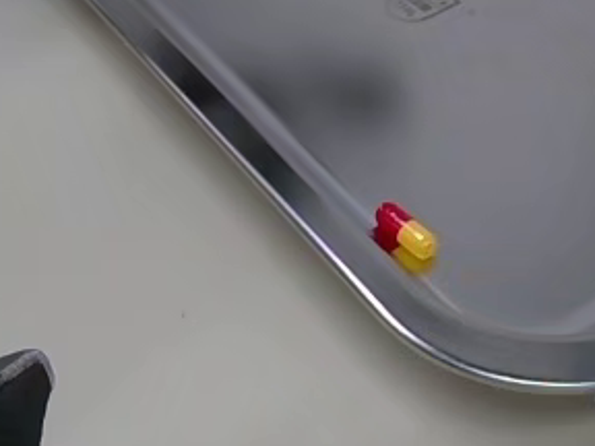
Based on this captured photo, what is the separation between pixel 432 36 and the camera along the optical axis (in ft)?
0.931

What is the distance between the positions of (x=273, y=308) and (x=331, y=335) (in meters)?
0.018

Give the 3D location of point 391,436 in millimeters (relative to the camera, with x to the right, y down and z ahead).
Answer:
(22, 51, 187)

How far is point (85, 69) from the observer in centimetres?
29.4

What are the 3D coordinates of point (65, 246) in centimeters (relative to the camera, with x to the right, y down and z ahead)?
(-6.9, 0.7, 23.8)

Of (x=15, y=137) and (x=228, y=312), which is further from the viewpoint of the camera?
(x=15, y=137)

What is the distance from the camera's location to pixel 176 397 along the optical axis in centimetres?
20.0

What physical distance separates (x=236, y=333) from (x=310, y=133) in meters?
0.076

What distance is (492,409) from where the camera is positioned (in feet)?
0.620

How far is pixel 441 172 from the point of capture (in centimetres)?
24.2

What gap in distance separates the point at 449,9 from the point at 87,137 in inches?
5.18

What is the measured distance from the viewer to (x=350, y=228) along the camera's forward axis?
8.09 inches

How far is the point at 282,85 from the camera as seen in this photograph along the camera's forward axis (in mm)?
275

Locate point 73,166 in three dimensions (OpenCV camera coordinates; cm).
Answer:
(-7.2, -1.8, 26.1)

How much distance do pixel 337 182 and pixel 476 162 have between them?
0.041 meters

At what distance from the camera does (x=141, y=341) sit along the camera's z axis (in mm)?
213

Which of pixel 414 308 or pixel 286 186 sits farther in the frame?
pixel 286 186

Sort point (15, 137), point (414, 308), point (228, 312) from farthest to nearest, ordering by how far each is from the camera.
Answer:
1. point (15, 137)
2. point (228, 312)
3. point (414, 308)

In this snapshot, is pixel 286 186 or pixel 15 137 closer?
pixel 286 186

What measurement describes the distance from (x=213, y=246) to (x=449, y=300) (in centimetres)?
6.8

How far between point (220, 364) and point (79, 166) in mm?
92

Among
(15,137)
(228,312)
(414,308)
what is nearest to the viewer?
(414,308)

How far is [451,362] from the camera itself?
17.4 cm
